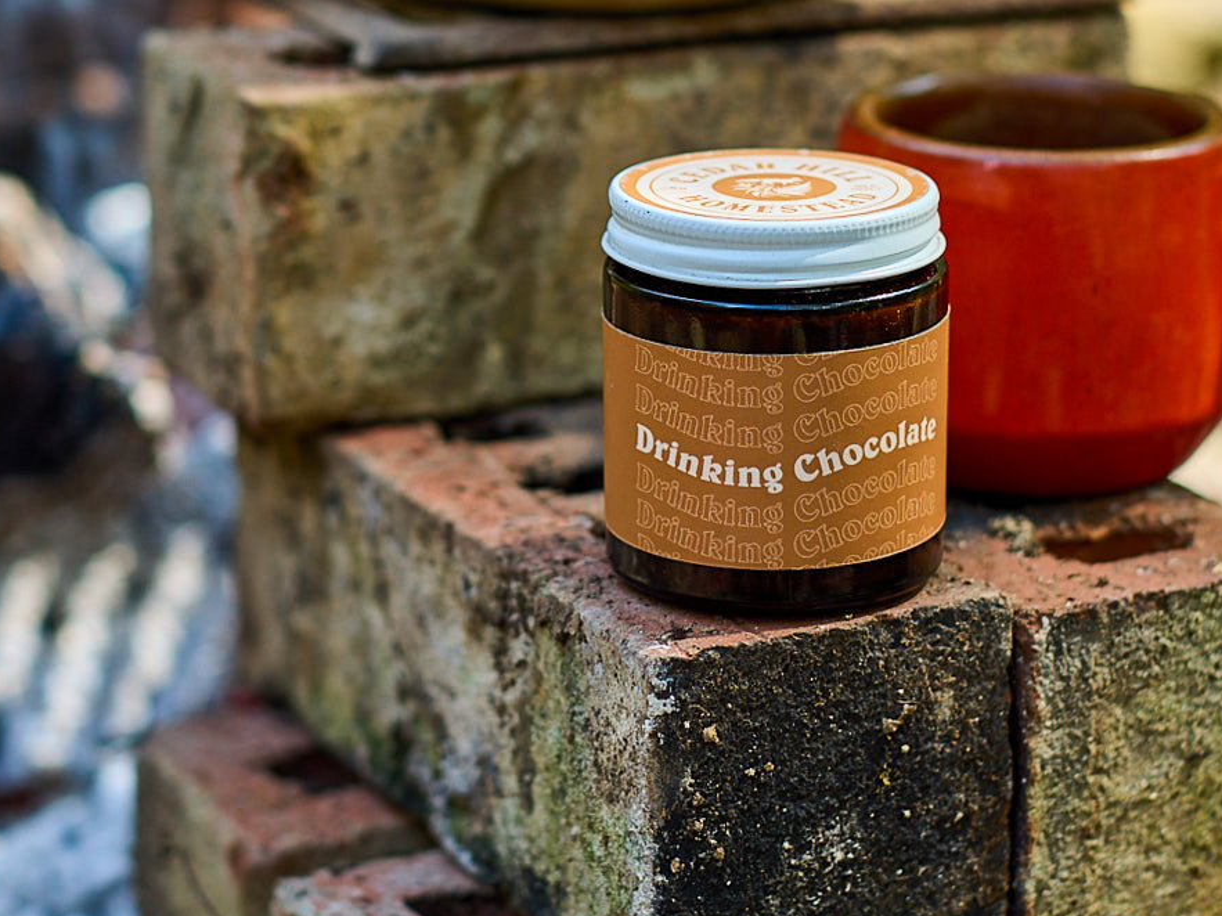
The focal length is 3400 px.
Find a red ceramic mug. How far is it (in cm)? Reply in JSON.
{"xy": [1103, 270], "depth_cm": 75.2}
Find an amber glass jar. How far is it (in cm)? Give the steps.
Location: (777, 378)
Opposite edges: (768, 151), (779, 612)
Size in the image = sqrt((779 - 768)^2 + (612 - 151)^2) = 461 px
Real size: about 9.3 cm
Distance = focal length * real size / size in the image = 3400 * 9.3 / 461 = 68.6 cm
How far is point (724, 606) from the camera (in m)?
0.697
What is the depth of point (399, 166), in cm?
81.0
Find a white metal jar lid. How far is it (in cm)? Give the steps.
Location: (772, 219)
Opposite edges: (611, 219), (938, 219)
Size in the image = 938 - 611 = 327 px
Real size: about 6.6 cm
Distance = focal length * real size / size in the image = 3400 * 6.6 / 327 = 68.6 cm
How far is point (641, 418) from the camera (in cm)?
69.0
